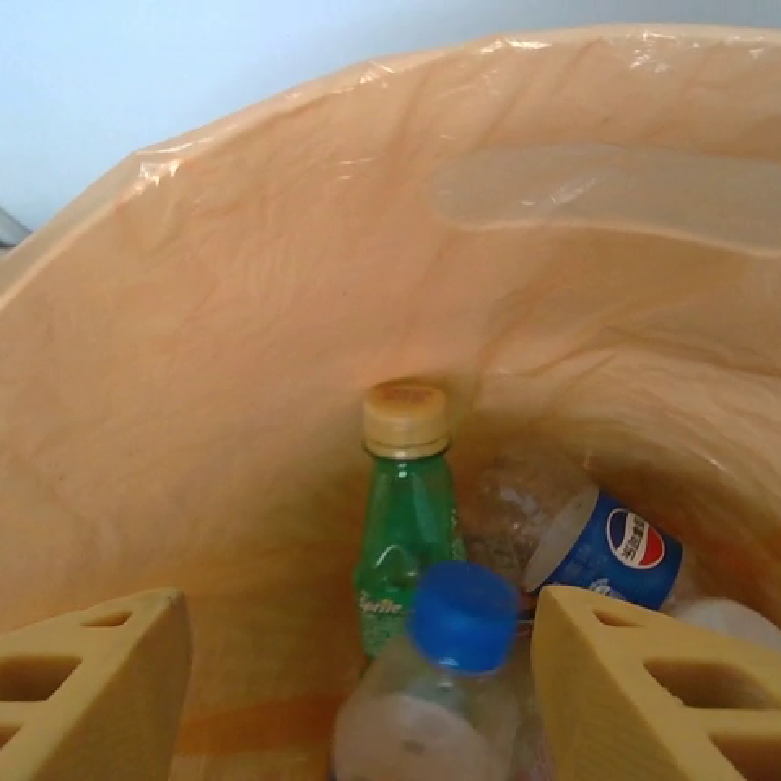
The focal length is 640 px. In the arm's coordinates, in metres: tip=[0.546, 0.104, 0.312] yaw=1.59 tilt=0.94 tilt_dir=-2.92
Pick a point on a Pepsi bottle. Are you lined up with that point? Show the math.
Pepsi bottle: at (607, 552)
Spot straight below the gripper: (457, 652)
Gap right in the image ≈ 0.051 m
Gap up in the image ≈ 0.043 m
Image right, in the arm's axes = (cos(yaw), sin(yaw)) = (cos(1.59), sin(1.59)) = (-0.019, 1.000)
Image up, in the arm's axes = (-sin(yaw), cos(yaw)) = (-1.000, -0.019)
Move = gap right × image right + gap up × image up = 0.051 × (-0.019, 1.000) + 0.043 × (-1.000, -0.019) = (-0.044, 0.050) m
Goal = tip + move = (0.546, 0.104) + (-0.044, 0.050) = (0.502, 0.154) m
Distance to move = √((-0.044)² + 0.050²) = 0.067 m
Lined up (within 0.02 m)? 0.067 ≥ 0.02, so no
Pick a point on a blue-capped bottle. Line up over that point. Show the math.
Blue-capped bottle: at (436, 716)
Spot straight below the gripper: (457, 652)
Gap right in the image ≈ -0.009 m
Gap up in the image ≈ -0.017 m
Image right, in the arm's axes = (cos(yaw), sin(yaw)) = (cos(1.59), sin(1.59)) = (-0.019, 1.000)
Image up, in the arm's axes = (-sin(yaw), cos(yaw)) = (-1.000, -0.019)
Move = gap right × image right + gap up × image up = -0.009 × (-0.019, 1.000) + (-0.017) × (-1.000, -0.019) = (0.017, -0.009) m
Goal = tip + move = (0.546, 0.104) + (0.017, -0.009) = (0.563, 0.095) m
Distance to move = √(0.017² + (-0.009)²) = 0.019 m
Already lined up (within 0.02 m)? 0.019 < 0.02, so yes
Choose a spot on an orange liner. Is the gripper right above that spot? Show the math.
Orange liner: at (170, 360)
Spot straight below the gripper: (457, 652)
Gap right in the image ≈ -0.068 m
Gap up in the image ≈ 0.072 m
Image right, in the arm's axes = (cos(yaw), sin(yaw)) = (cos(1.59), sin(1.59)) = (-0.019, 1.000)
Image up, in the arm's axes = (-sin(yaw), cos(yaw)) = (-1.000, -0.019)
Move = gap right × image right + gap up × image up = -0.068 × (-0.019, 1.000) + 0.072 × (-1.000, -0.019) = (-0.071, -0.069) m
Goal = tip + move = (0.546, 0.104) + (-0.071, -0.069) = (0.475, 0.035) m
Distance to move = √((-0.071)² + (-0.069)²) = 0.099 m
Lined up (within 0.02 m)? 0.099 ≥ 0.02, so no
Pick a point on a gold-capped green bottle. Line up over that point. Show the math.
Gold-capped green bottle: at (404, 521)
Spot straight below the gripper: (457, 652)
Gap right in the image ≈ -0.021 m
Gap up in the image ≈ 0.045 m
Image right, in the arm's axes = (cos(yaw), sin(yaw)) = (cos(1.59), sin(1.59)) = (-0.019, 1.000)
Image up, in the arm's axes = (-sin(yaw), cos(yaw)) = (-1.000, -0.019)
Move = gap right × image right + gap up × image up = -0.021 × (-0.019, 1.000) + 0.045 × (-1.000, -0.019) = (-0.045, -0.022) m
Goal = tip + move = (0.546, 0.104) + (-0.045, -0.022) = (0.501, 0.082) m
Distance to move = √((-0.045)² + (-0.022)²) = 0.050 m
Already lined up (within 0.02 m)? 0.050 ≥ 0.02, so no
